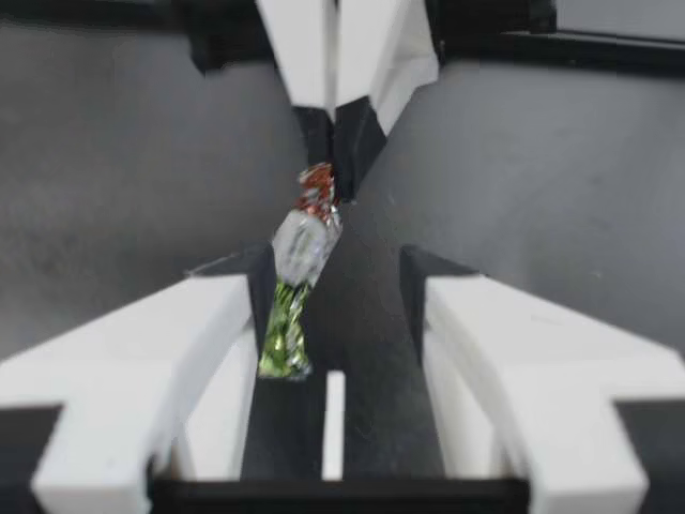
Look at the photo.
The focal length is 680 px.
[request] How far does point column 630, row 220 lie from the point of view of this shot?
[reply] around 52.2 cm
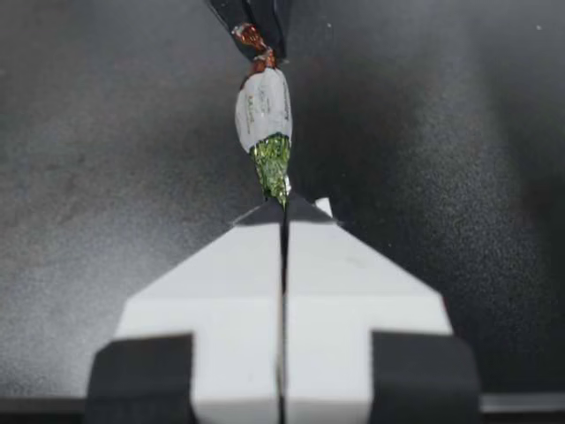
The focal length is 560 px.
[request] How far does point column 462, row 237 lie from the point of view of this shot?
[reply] around 36.3 cm
